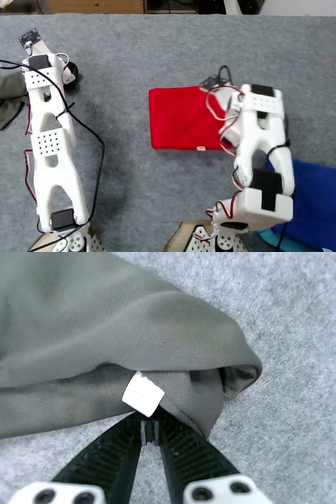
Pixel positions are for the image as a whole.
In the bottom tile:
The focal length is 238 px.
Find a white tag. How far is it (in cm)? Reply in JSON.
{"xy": [142, 394], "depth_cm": 13.7}
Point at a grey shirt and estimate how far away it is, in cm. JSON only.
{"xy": [105, 330], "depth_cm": 12.1}
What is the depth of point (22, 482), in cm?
12.9
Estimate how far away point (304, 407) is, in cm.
14.8
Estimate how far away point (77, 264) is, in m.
0.127
